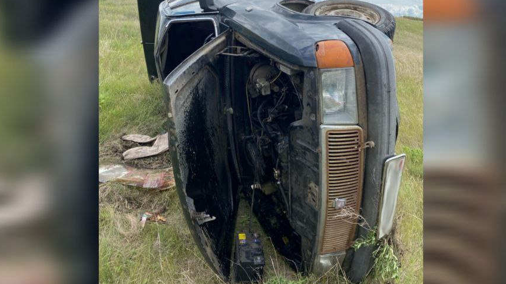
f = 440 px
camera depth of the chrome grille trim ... 9 ft.
